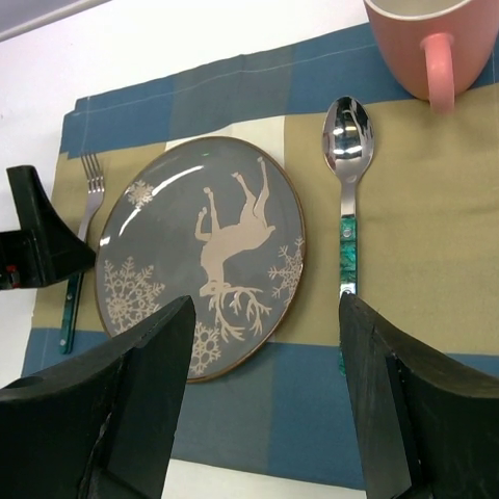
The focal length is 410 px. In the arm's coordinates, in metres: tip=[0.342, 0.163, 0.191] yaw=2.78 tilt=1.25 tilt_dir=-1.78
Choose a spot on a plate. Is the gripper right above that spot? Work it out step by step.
Plate: at (206, 226)
Spot straight below the gripper: (370, 349)
Error right in the picture ≈ -0.135 m
Error up in the picture ≈ 0.114 m
Picture right, in the arm's axes = (cos(yaw), sin(yaw)) = (cos(2.78), sin(2.78)) = (-0.935, 0.354)
Picture up, in the arm's axes = (-sin(yaw), cos(yaw)) = (-0.354, -0.935)
Move = error right · picture right + error up · picture up = -0.135 · (-0.935, 0.354) + 0.114 · (-0.354, -0.935) = (0.086, -0.154) m
New position = tip + move = (0.342, 0.163) + (0.086, -0.154) = (0.428, 0.009) m
Distance to move = √(0.086² + (-0.154)²) = 0.176 m
Lined up (within 0.02 m)? 0.176 ≥ 0.02, so no
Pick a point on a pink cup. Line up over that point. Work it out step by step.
Pink cup: at (435, 42)
Spot straight below the gripper: (370, 349)
Error right in the picture ≈ 0.072 m
Error up in the picture ≈ 0.159 m
Picture right, in the arm's axes = (cos(yaw), sin(yaw)) = (cos(2.78), sin(2.78)) = (-0.935, 0.354)
Picture up, in the arm's axes = (-sin(yaw), cos(yaw)) = (-0.354, -0.935)
Move = error right · picture right + error up · picture up = 0.072 · (-0.935, 0.354) + 0.159 · (-0.354, -0.935) = (-0.124, -0.123) m
New position = tip + move = (0.342, 0.163) + (-0.124, -0.123) = (0.218, 0.040) m
Distance to move = √((-0.124)² + (-0.123)²) = 0.175 m
Lined up before moving (within 0.02 m)? 0.175 ≥ 0.02, so no
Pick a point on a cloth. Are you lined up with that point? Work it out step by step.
Cloth: at (450, 212)
Spot straight below the gripper: (370, 349)
Error right in the picture ≈ 0.065 m
Error up in the picture ≈ 0.090 m
Picture right, in the arm's axes = (cos(yaw), sin(yaw)) = (cos(2.78), sin(2.78)) = (-0.935, 0.354)
Picture up, in the arm's axes = (-sin(yaw), cos(yaw)) = (-0.354, -0.935)
Move = error right · picture right + error up · picture up = 0.065 · (-0.935, 0.354) + 0.090 · (-0.354, -0.935) = (-0.093, -0.061) m
New position = tip + move = (0.342, 0.163) + (-0.093, -0.061) = (0.249, 0.102) m
Distance to move = √((-0.093)² + (-0.061)²) = 0.111 m
Lined up (within 0.02 m)? 0.111 ≥ 0.02, so no
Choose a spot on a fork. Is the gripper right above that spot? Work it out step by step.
Fork: at (89, 161)
Spot straight below the gripper: (370, 349)
Error right in the picture ≈ -0.297 m
Error up in the picture ≈ 0.222 m
Picture right, in the arm's axes = (cos(yaw), sin(yaw)) = (cos(2.78), sin(2.78)) = (-0.935, 0.354)
Picture up, in the arm's axes = (-sin(yaw), cos(yaw)) = (-0.354, -0.935)
Move = error right · picture right + error up · picture up = -0.297 · (-0.935, 0.354) + 0.222 · (-0.354, -0.935) = (0.199, -0.313) m
New position = tip + move = (0.342, 0.163) + (0.199, -0.313) = (0.541, -0.150) m
Distance to move = √(0.199² + (-0.313)²) = 0.371 m
Lined up (within 0.02 m)? 0.371 ≥ 0.02, so no
